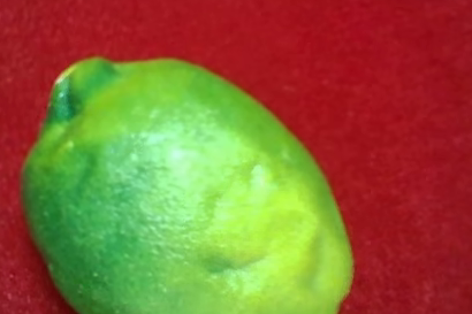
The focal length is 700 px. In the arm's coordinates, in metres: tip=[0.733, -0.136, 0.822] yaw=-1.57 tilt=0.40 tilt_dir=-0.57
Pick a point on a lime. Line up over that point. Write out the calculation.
Lime: at (185, 216)
Where the gripper would land: (215, 253)
Offset right in the image ≈ -0.006 m
Offset up in the image ≈ 0.007 m
Image right, in the arm's axes = (cos(yaw), sin(yaw)) = (cos(-1.57), sin(-1.57)) = (0.001, -1.000)
Image up, in the arm's axes = (-sin(yaw), cos(yaw)) = (1.000, 0.001)
Move = offset right × image right + offset up × image up = -0.006 × (0.001, -1.000) + 0.007 × (1.000, 0.001) = (0.007, 0.006) m
New position = tip + move = (0.733, -0.136) + (0.007, 0.006) = (0.740, -0.130) m
Distance to move = √(0.007² + 0.006²) = 0.009 m
Lined up before the move (within 0.02 m)? 0.009 < 0.02, so yes
